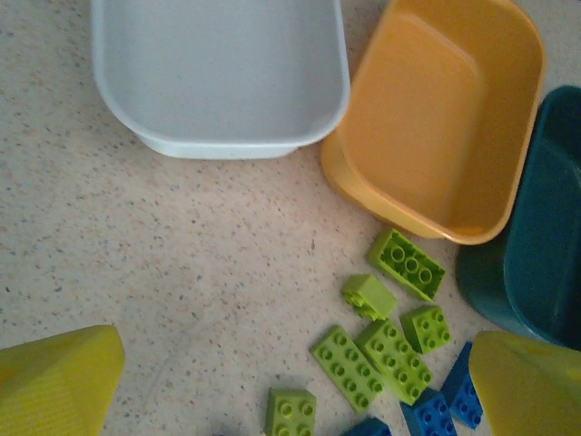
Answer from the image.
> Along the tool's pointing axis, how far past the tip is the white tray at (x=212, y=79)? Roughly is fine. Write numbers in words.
Twenty-four centimetres
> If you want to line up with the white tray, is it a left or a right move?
Left
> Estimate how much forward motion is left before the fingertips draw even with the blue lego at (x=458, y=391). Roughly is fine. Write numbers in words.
Thirteen centimetres
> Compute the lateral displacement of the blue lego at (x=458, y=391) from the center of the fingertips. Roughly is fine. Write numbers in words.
Right fourteen centimetres
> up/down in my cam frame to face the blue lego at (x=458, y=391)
Down
